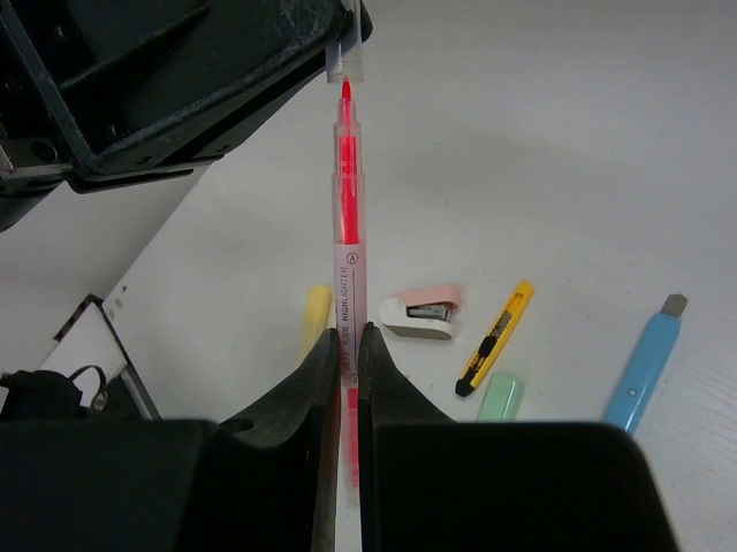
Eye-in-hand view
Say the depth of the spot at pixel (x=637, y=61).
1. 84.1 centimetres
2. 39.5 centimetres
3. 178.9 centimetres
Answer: 2. 39.5 centimetres
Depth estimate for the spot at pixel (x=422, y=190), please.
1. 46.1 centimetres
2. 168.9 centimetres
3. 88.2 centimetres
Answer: 1. 46.1 centimetres
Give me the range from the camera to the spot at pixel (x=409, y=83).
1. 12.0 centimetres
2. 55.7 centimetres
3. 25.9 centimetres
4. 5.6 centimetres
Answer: 2. 55.7 centimetres
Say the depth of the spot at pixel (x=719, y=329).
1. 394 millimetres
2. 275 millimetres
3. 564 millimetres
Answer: 2. 275 millimetres
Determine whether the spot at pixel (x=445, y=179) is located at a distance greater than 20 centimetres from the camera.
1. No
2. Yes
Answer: 2. Yes
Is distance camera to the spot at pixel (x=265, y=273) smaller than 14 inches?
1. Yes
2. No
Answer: 2. No
